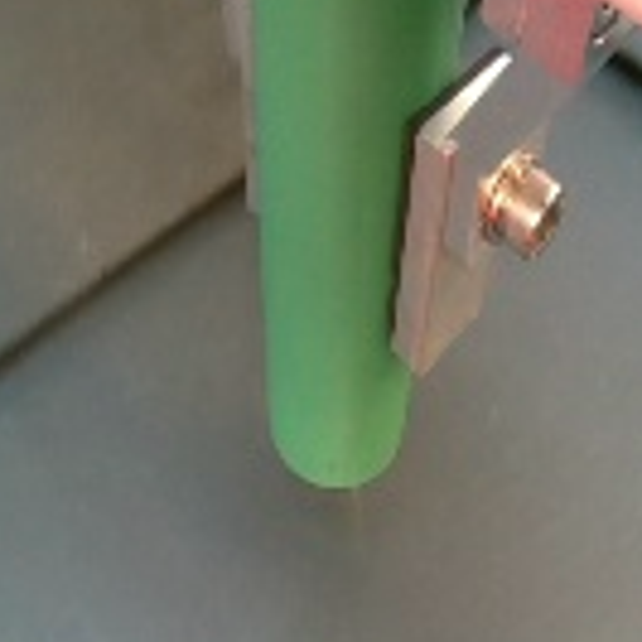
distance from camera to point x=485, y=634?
Close to 0.179 m.
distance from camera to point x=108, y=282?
Close to 0.230 m.
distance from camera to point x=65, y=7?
Close to 0.220 m.
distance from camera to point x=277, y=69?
Close to 0.114 m.
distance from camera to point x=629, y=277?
Close to 0.242 m.
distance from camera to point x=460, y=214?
Close to 0.118 m.
